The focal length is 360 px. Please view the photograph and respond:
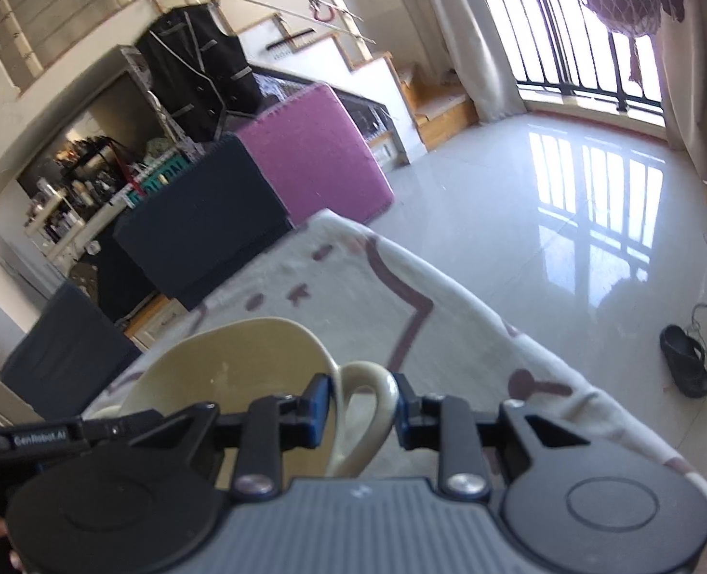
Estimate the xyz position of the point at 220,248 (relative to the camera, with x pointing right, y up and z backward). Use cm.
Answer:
(-31.8, 9.3, -81.5)

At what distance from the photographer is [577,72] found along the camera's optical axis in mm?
1645

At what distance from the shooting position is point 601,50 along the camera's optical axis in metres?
1.375

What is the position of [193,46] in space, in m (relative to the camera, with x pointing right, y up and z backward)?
(-0.742, 1.114, -1.259)

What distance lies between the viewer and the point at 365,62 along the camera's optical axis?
1738 mm

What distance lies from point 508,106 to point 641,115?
938 mm

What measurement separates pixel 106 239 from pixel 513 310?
1.936 metres

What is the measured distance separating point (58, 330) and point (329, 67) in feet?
5.701

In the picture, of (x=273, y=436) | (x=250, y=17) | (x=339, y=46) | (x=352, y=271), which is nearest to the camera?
(x=273, y=436)

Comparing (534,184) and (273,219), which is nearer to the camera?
(273,219)

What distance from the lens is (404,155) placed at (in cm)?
212.6

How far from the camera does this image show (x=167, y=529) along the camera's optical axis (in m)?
0.040

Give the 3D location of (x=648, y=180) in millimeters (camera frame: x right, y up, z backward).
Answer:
(1330, 500, -1158)

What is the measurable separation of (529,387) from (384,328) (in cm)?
11.6

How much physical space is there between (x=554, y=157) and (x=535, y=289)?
0.954 m

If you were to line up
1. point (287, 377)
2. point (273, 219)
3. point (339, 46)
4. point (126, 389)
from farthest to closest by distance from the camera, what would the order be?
point (339, 46), point (273, 219), point (126, 389), point (287, 377)

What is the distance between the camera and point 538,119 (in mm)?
1925

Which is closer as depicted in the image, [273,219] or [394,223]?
[273,219]

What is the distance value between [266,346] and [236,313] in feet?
0.635

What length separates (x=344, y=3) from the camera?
1.556 meters

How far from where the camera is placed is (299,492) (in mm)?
54

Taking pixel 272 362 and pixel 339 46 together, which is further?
pixel 339 46

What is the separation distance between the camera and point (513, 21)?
1.734 m
